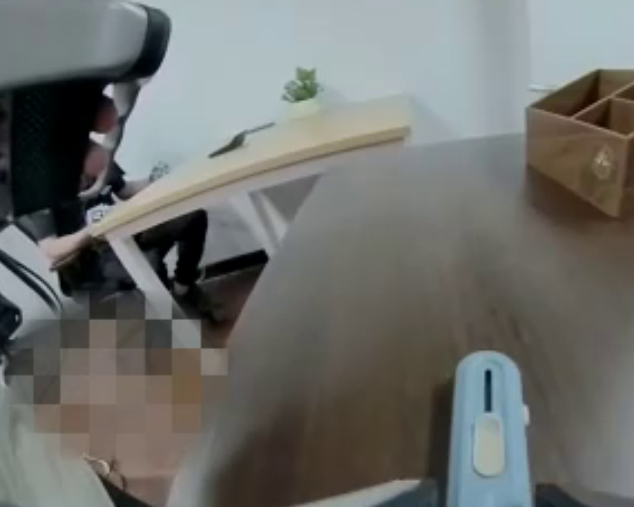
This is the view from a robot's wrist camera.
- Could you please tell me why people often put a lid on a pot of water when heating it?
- A lid keeps heat in, so the water comes to the boil faster.
- Looking at this photo, what's the depth of the spot at pixel x=485, y=470, in centimeters? Roughly is fine. Write numbers in words.
- nine centimetres
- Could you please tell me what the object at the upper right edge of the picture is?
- A brown divided organizer box
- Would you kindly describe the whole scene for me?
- A dark brown tabletop fills much of the view, with a light blue cutter near the bottom and a brown divided box towards the upper right. Beyond it, a pale wooden table holds a small green plant and a dark, flat object, and a person in dark clothes sits beside it. The walls are pale, and part of the lower left is pixelated.
- Who's farther from the camera here, the spot at pixel x=514, y=320 or the spot at pixel x=577, y=389?
- the spot at pixel x=514, y=320
- Who is nearer to the camera, the spot at pixel x=362, y=295 or the blue utility knife at x=490, y=472?
- the blue utility knife at x=490, y=472
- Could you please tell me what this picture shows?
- It shows a tilted view across a dark wooden table in a room, with a light blue utility knife in the foreground and a person sitting at a lighter table behind.
